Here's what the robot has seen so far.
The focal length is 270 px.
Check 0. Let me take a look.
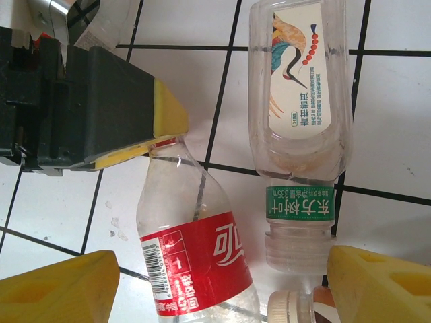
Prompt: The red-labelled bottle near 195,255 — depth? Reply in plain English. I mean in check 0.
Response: About 14 centimeters.

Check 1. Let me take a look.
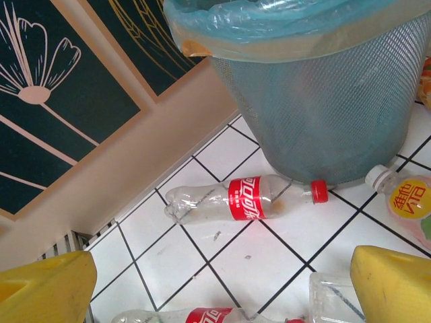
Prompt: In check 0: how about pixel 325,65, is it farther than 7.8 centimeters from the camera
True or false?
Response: true

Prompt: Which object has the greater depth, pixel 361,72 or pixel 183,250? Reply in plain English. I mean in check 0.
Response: Pixel 361,72, it's more distant.

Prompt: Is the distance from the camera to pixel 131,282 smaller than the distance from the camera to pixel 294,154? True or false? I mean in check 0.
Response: false

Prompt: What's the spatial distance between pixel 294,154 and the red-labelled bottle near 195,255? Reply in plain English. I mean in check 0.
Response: Roughly 8 centimeters.

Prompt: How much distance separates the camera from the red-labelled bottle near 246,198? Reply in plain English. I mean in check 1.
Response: About 36 centimeters from the camera.

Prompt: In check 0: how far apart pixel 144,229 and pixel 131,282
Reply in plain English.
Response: About 9 centimeters apart.

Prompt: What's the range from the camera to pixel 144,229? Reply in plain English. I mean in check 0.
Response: The depth is 15 centimeters.

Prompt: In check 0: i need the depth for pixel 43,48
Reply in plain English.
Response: 13 centimeters or so.

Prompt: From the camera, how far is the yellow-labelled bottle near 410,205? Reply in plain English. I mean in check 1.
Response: The yellow-labelled bottle near 410,205 sits about 27 centimeters away.

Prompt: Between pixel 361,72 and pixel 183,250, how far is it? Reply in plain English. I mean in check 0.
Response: 17 centimeters or so.

